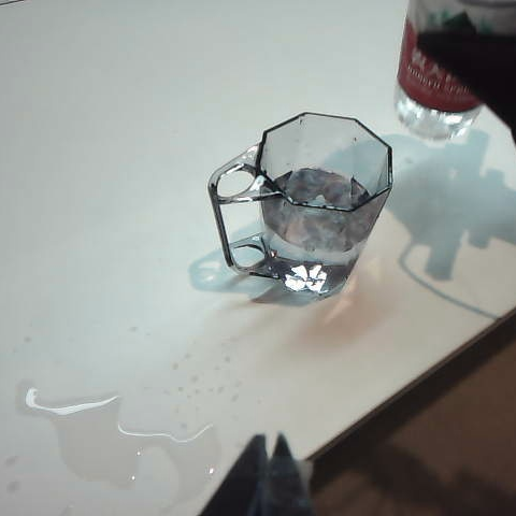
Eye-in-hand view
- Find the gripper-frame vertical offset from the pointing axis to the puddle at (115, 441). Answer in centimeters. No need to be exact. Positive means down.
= 15
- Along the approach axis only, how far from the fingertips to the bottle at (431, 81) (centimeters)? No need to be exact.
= 28
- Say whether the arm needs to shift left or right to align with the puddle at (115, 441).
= left
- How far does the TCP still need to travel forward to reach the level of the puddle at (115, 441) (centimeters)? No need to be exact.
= 13
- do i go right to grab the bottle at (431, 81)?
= Yes
